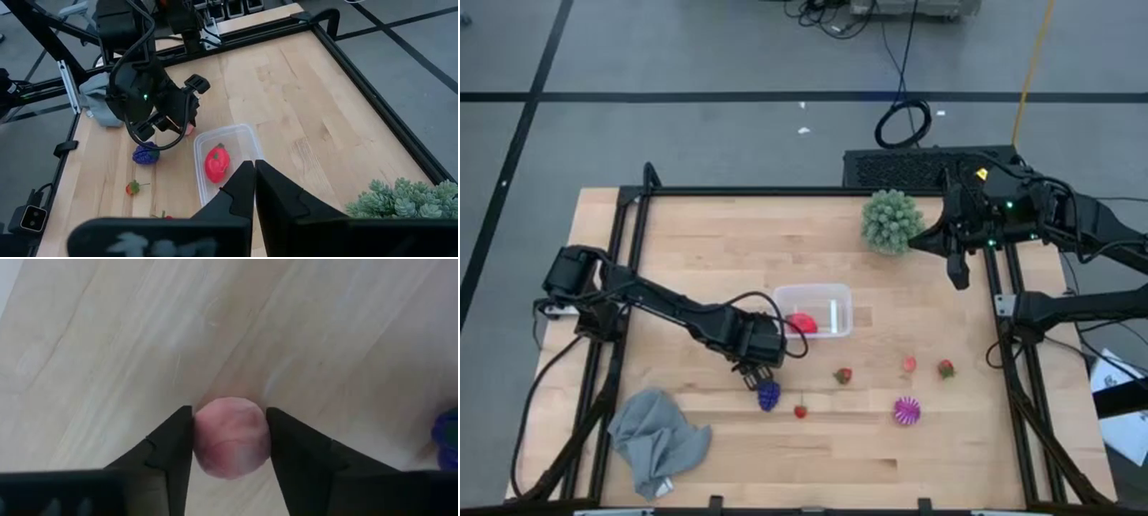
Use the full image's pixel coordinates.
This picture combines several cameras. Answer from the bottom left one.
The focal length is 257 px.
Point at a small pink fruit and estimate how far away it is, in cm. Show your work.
Pixel: (229, 438)
Edge pixels: (232, 397), (232, 479)
Apparent size = 479 - 397 = 82 px
True size ≈ 3.1 cm
Distance = focal length × true size / apparent size = 257 × 3.1 / 82 = 9.7 cm
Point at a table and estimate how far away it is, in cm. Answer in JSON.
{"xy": [114, 335], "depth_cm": 10.8}
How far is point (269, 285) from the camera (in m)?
0.099
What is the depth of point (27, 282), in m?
0.105
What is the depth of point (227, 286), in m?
0.101
